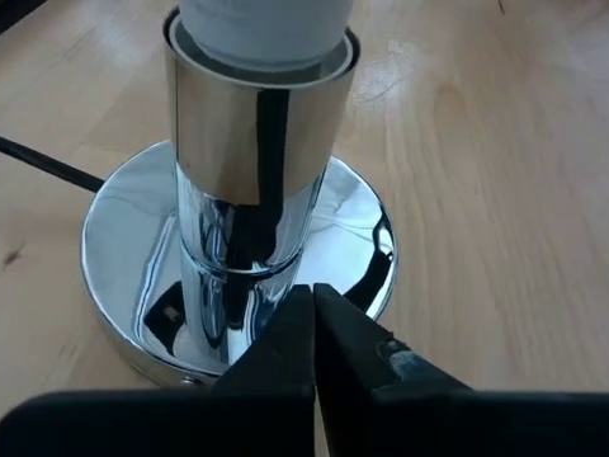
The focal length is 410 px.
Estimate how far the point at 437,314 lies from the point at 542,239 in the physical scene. 8.3 cm.
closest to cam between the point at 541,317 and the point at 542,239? The point at 541,317.
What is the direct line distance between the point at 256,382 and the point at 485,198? 21.5 cm.
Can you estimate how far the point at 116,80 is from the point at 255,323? 23.1 cm.
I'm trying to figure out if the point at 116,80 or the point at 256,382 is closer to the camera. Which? The point at 256,382.
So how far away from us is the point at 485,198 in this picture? 23.9 cm.
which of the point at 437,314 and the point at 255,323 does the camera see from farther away The point at 437,314.
